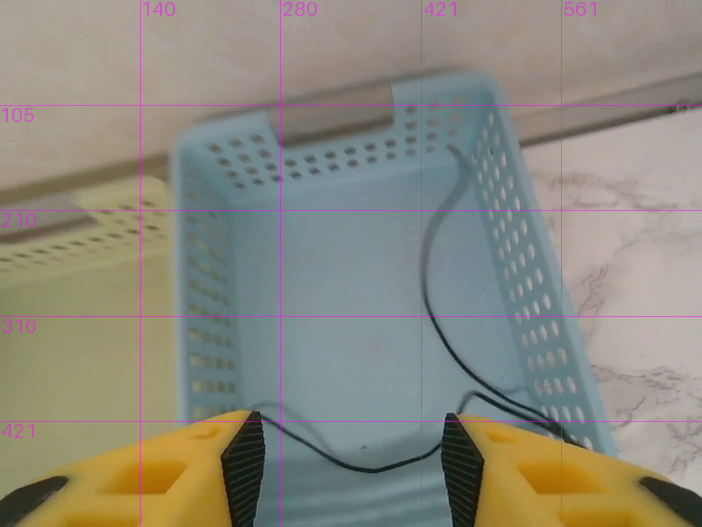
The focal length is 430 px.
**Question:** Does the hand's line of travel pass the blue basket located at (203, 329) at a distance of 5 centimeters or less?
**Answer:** no

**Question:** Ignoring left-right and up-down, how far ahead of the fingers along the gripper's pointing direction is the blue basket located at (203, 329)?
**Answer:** 15.1 centimeters

